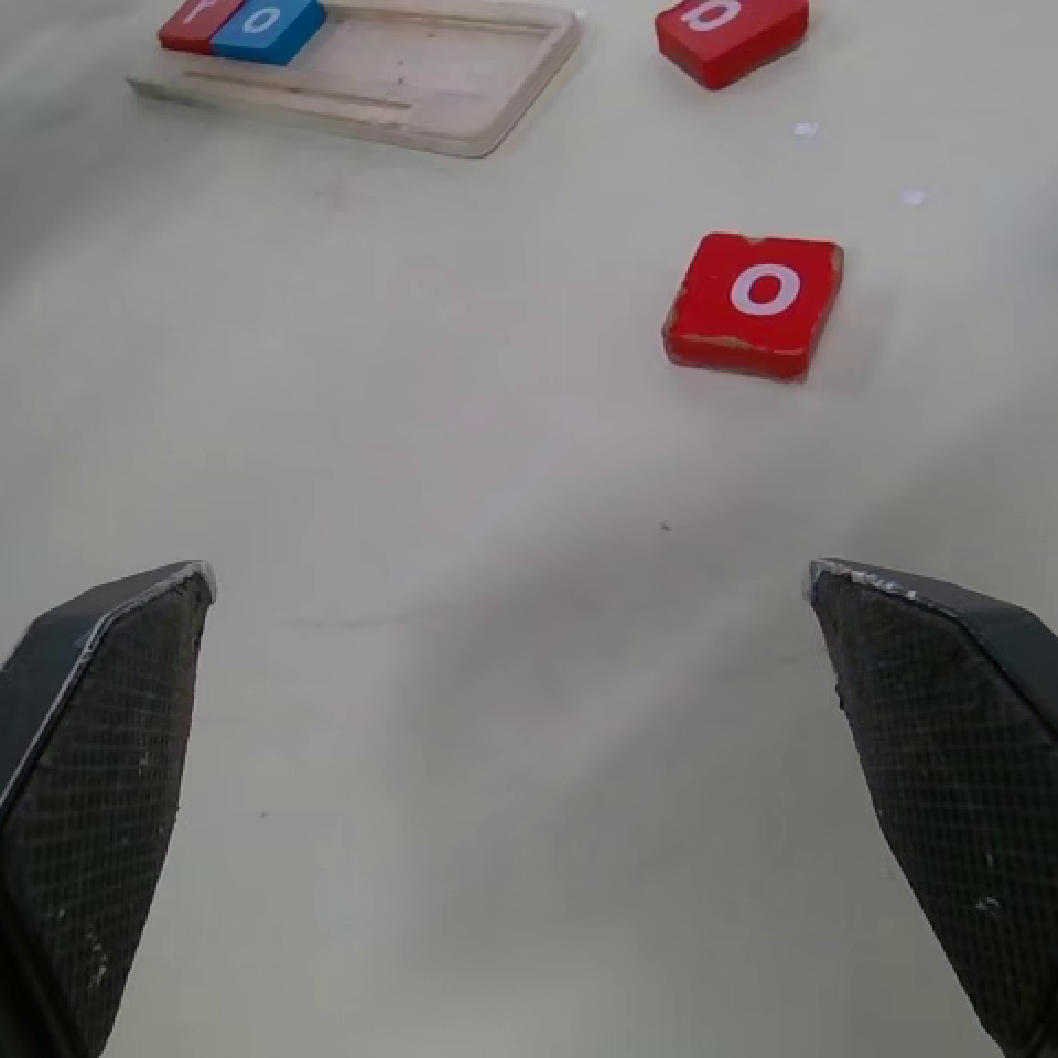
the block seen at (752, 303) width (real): 3.1 cm
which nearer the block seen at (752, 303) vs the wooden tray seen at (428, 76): The block
